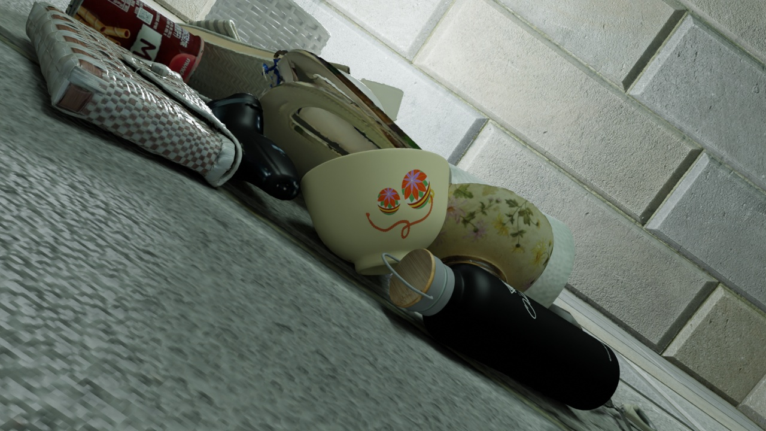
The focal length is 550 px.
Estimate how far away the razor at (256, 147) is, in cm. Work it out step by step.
Edges: (225, 97), (282, 200)
Actual size across the line of sight: about 9.4 cm
Size in pixels = sqrt((282 - 225)^2 + (200 - 97)^2) = 118 px
Distance from the camera = focal length * actual size / size in pixels = 550 * 9.4 / 118 = 43.8 cm
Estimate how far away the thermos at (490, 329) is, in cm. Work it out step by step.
Edges: (394, 270), (618, 385)
Actual size across the line of sight: about 18.9 cm
Size in pixels = sqrt((618 - 394)^2 + (385 - 270)^2) = 252 px
Distance from the camera = focal length * actual size / size in pixels = 550 * 18.9 / 252 = 41.2 cm
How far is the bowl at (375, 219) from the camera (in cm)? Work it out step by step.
Edges: (301, 189), (449, 189)
Actual size across the line of sight: about 11.5 cm
Size in pixels = 449 - 301 = 148 px
Distance from the camera = focal length * actual size / size in pixels = 550 * 11.5 / 148 = 42.7 cm
